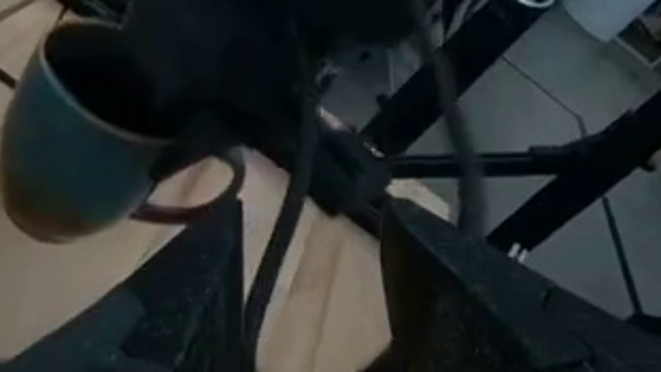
<question>Range to the spot at pixel <642, 77> in millimeters?</question>
<answer>5671</answer>
<question>Let me check the distance from the spot at pixel <370, 96> to the spot at pixel <79, 164>. I need it in millimeters.</question>
<answer>2777</answer>
<question>Give the depth of the spot at pixel <557, 249> relative to the camera. I need it in millimeters.</question>
<answer>3297</answer>
<question>Find the distance between the spot at pixel <370, 96> and the camera. I need it in millimeters.</question>
<answer>3085</answer>
<question>I'm trying to figure out if the spot at pixel <202, 7> or the spot at pixel <79, 164> is closer to the camera. Which?</question>
<answer>spot at pixel <202, 7></answer>
<question>Give me the depth of the spot at pixel <392, 256>. I need it in millimeters.</question>
<answer>101</answer>
<question>Depth of the spot at pixel <360, 173> from the viewer in millimeters?</question>
<answer>299</answer>
